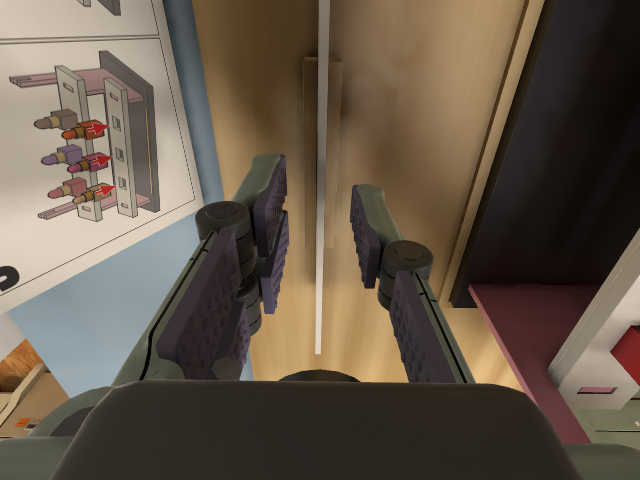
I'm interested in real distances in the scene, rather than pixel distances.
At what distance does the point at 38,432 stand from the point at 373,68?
0.675 ft

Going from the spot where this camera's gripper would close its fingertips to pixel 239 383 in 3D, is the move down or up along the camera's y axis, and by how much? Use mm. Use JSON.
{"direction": "down", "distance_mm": 17}

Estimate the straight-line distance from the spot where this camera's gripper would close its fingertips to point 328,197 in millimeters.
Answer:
86

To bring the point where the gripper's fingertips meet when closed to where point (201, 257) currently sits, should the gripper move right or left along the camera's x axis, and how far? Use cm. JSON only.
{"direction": "left", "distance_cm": 2.7}

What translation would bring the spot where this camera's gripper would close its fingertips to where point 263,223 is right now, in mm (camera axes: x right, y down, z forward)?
(-17, 2, -34)

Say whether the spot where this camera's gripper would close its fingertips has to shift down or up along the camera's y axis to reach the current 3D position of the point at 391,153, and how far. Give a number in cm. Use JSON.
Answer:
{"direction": "up", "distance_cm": 5.1}

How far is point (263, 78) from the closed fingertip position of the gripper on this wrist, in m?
0.11

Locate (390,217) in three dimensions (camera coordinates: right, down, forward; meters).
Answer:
(0.026, -0.008, 0.120)

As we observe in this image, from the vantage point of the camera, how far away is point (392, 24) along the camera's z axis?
179 millimetres

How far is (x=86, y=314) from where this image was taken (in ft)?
1.05

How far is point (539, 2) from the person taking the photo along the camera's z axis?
0.556 ft

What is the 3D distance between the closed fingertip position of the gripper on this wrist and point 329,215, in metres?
0.09

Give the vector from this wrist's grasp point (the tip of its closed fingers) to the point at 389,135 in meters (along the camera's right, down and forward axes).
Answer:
(0.045, -0.061, 0.080)

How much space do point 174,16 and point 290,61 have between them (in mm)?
70

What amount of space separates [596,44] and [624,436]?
1996 mm

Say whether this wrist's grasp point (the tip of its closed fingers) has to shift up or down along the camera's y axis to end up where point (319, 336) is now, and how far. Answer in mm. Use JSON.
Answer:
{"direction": "down", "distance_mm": 71}

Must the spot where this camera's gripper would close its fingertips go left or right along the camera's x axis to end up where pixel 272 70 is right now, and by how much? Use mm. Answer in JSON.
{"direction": "left", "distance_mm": 27}

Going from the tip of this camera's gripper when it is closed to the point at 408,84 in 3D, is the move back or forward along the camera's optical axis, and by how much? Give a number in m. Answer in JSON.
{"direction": "forward", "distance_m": 0.063}

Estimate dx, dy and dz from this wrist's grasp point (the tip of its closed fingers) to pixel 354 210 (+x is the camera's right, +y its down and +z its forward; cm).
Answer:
(1.4, -0.5, 0.1)

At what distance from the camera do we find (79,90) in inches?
6.17
